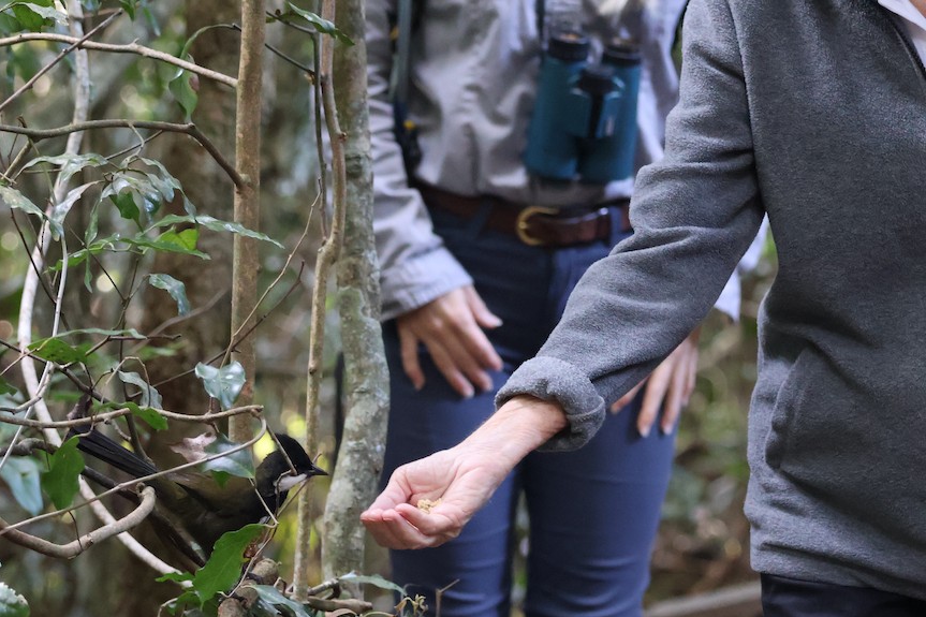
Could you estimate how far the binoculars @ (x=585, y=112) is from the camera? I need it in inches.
76.9
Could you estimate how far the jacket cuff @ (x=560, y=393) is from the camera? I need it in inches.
57.1
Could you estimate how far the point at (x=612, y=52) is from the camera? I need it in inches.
79.1
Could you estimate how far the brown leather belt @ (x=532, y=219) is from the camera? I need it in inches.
79.5
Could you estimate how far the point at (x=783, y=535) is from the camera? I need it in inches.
60.8
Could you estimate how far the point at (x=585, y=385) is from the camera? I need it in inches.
57.4
